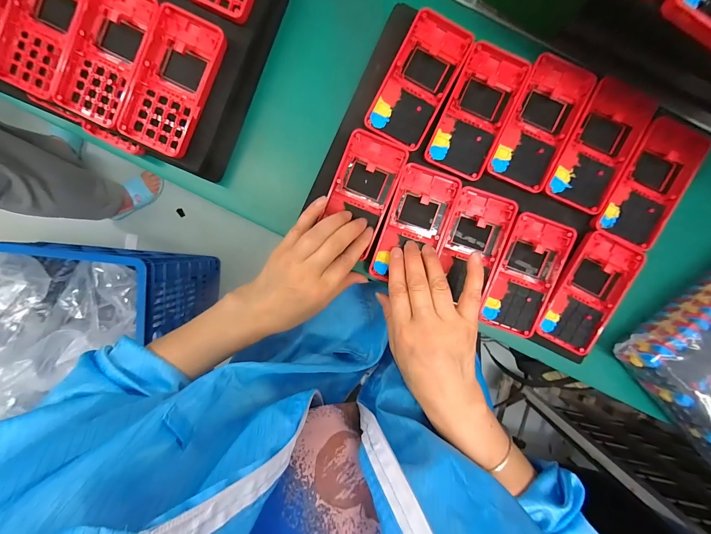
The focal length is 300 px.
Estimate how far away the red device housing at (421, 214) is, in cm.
31.3
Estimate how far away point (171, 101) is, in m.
0.274
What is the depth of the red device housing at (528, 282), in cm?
31.7
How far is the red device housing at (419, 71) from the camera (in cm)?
30.2
